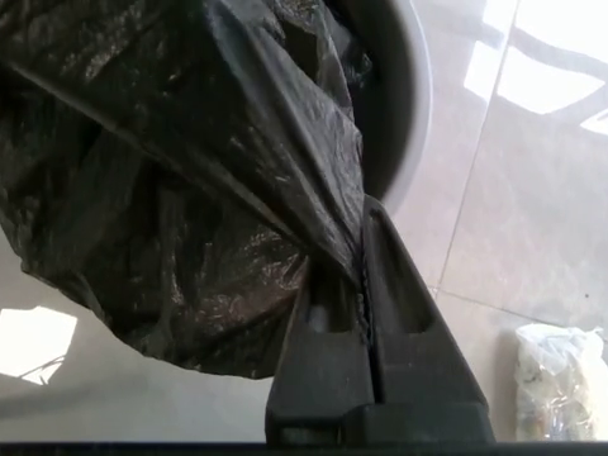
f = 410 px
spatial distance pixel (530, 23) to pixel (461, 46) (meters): 0.09
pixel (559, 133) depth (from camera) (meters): 0.48
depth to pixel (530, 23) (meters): 0.48
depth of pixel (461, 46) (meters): 0.48
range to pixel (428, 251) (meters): 0.47
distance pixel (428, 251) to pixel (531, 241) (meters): 0.12
